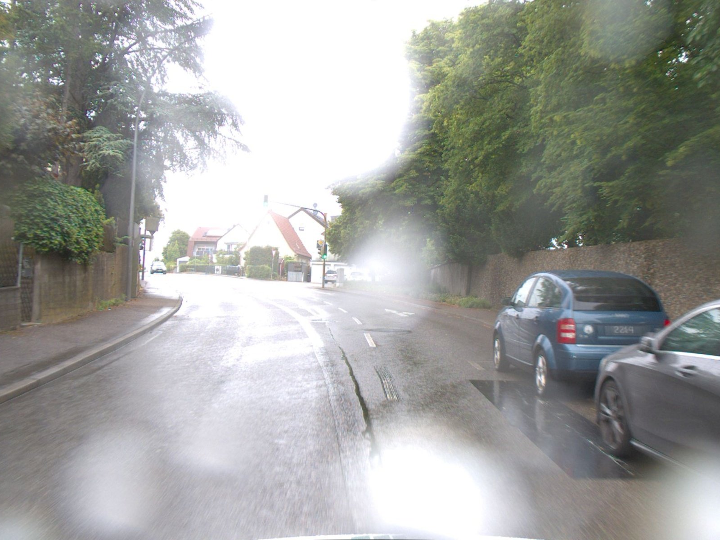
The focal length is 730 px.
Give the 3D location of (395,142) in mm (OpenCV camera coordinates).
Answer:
(1798, -6095, 36364)

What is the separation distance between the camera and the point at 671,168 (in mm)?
11536

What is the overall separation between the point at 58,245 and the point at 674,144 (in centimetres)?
1270

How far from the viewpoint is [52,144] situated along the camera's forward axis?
16462 millimetres

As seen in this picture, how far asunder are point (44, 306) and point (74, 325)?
929 millimetres

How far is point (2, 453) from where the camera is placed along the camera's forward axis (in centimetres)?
612

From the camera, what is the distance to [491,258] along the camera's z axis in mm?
32862

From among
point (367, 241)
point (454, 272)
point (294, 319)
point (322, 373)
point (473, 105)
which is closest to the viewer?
point (322, 373)

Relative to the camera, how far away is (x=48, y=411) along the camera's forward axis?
25.9 ft

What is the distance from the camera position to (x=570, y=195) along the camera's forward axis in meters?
19.1

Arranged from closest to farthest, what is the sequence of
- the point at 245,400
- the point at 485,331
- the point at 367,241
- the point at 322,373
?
the point at 245,400 → the point at 322,373 → the point at 485,331 → the point at 367,241

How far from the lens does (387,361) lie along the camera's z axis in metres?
12.2

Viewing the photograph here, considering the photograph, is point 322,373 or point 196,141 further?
point 196,141

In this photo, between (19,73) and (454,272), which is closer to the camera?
(19,73)

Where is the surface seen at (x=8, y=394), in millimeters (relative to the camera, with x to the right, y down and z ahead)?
(-4001, 1357, 8344)

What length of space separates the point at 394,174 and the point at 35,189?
1007 inches

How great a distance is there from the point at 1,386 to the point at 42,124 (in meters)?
9.07

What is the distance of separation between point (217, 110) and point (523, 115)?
11.4 metres

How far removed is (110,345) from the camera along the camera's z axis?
523 inches

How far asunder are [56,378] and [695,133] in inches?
417

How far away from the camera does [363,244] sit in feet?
188

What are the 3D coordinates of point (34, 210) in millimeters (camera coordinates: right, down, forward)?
(-7000, -1218, 15747)

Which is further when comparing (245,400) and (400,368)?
(400,368)
